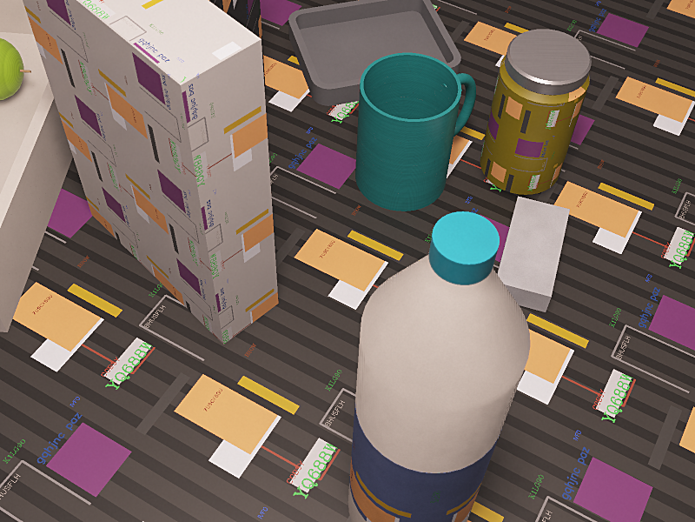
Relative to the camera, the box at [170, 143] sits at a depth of 0.550 m.
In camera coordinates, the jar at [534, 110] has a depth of 0.730 m.
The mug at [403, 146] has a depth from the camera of 0.736 m.
